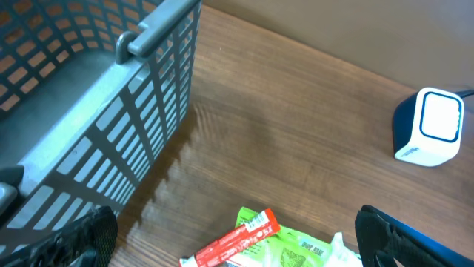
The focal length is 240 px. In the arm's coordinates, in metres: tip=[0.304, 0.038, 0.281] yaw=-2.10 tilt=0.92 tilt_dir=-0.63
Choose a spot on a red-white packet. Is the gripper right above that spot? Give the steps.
Red-white packet: pixel (261, 228)
Spot straight below the gripper: (211, 243)
Error right in the picture ≈ 0.067 m
Error up in the picture ≈ 0.020 m
Picture right, in the arm's axes = (cos(yaw), sin(yaw)) = (cos(-2.10), sin(-2.10)) = (-0.505, -0.863)
Picture up, in the arm's axes = (-sin(yaw), cos(yaw)) = (0.863, -0.505)
Move = error right × picture right + error up × picture up = 0.067 × (-0.505, -0.863) + 0.020 × (0.863, -0.505) = (-0.017, -0.068) m
Goal = tip + move = (0.304, 0.038) + (-0.017, -0.068) = (0.287, -0.030) m
Distance to move = √((-0.017)² + (-0.068)²) = 0.070 m
Lined up (within 0.02 m)? 0.070 ≥ 0.02, so no
